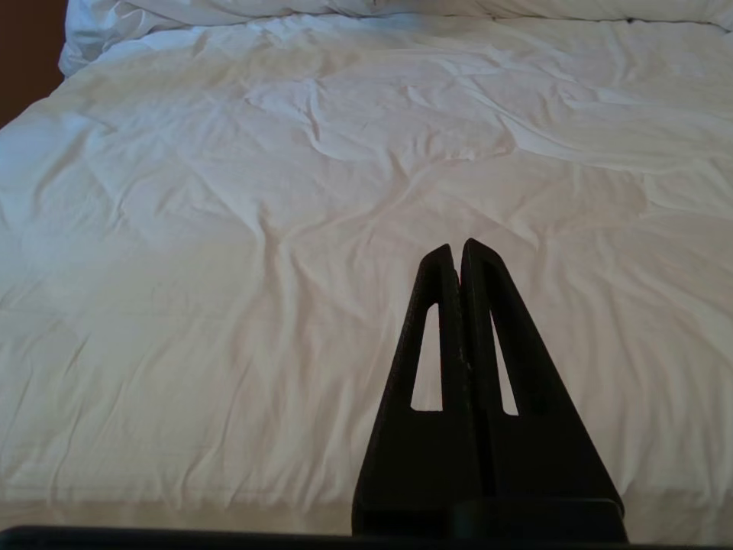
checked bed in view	0
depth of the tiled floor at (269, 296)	not in this picture
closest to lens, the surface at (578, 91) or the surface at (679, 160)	the surface at (679, 160)
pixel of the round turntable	not found
